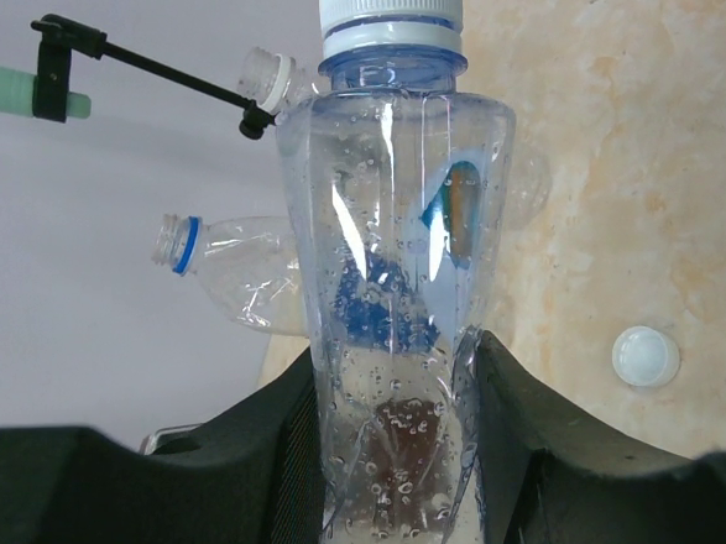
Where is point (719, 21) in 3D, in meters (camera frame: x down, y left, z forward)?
(-0.139, -0.198, 0.280)

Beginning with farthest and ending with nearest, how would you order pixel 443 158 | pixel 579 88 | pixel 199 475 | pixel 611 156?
pixel 579 88 → pixel 611 156 → pixel 443 158 → pixel 199 475

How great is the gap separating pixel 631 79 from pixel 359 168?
11.73 inches

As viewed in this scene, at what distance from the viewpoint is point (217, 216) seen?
0.68 m

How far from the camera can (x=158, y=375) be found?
681mm

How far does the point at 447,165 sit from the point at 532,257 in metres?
0.28

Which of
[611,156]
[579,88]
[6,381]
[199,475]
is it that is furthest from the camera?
[6,381]

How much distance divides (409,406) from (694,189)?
24.5cm

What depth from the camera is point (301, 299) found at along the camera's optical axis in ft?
0.91

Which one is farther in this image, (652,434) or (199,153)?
(199,153)

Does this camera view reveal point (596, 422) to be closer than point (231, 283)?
Yes

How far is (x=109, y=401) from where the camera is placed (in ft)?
2.17

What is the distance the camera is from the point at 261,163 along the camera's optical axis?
0.69 metres

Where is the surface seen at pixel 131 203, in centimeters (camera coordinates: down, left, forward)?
(-7.8, 26.4, 63.5)

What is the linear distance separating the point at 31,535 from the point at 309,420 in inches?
2.24

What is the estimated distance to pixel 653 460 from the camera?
61 mm

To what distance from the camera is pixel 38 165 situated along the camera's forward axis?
1.930 feet

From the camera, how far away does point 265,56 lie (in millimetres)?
287

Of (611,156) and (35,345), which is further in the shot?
(35,345)

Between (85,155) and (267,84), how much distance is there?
40.7cm

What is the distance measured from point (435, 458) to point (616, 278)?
9.27 inches

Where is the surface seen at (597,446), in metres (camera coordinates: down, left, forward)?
(0.024, -0.032, 0.071)

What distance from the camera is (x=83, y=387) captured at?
64.5 centimetres
